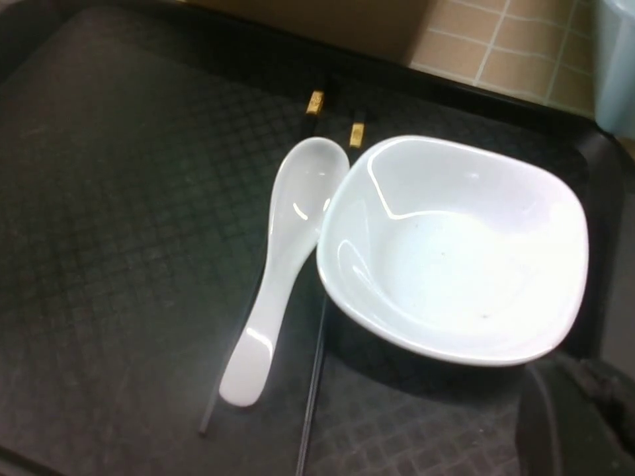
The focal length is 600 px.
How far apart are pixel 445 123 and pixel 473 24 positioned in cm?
11.1

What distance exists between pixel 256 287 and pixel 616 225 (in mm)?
193

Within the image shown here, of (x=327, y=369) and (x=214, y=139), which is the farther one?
(x=214, y=139)

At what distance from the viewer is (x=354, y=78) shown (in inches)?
16.02

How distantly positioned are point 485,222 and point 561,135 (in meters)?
0.096

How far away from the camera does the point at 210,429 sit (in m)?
0.278

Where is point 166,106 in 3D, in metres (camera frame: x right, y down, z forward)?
(-0.097, -0.085, 0.393)

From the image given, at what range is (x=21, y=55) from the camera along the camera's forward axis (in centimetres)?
41.3

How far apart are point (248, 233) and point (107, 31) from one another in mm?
202

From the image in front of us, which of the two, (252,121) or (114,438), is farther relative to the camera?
(252,121)

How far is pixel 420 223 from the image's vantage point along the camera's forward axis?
13.14 inches

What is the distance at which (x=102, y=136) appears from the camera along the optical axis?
0.379m

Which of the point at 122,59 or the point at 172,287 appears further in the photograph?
the point at 122,59

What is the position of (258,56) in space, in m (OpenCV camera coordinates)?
(-0.040, -0.125, 0.419)

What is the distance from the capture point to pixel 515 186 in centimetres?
32.1

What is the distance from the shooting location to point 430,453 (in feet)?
0.889

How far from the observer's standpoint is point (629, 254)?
0.298 m

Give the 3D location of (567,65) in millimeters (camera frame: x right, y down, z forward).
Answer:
(178, -123, 423)

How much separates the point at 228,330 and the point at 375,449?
93mm

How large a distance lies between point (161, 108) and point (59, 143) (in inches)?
2.53

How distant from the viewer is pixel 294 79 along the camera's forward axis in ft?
1.337
